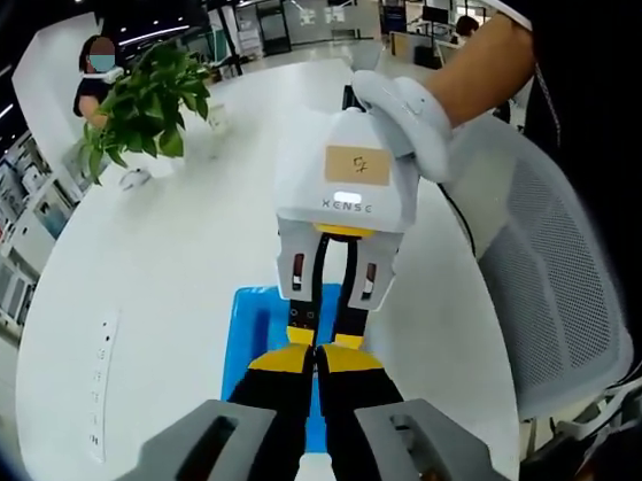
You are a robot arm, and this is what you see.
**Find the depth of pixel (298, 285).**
17.0 cm

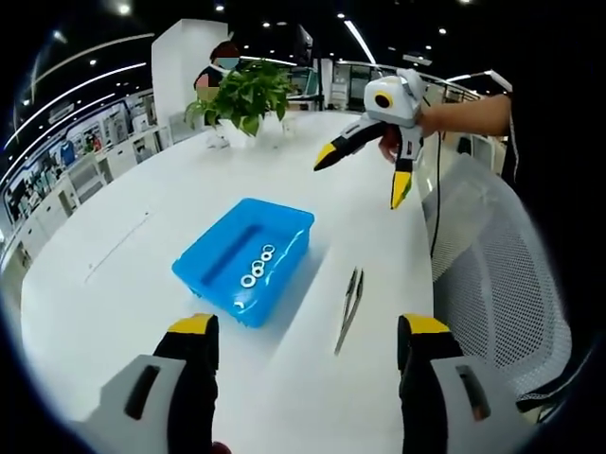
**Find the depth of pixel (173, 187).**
46.5 cm

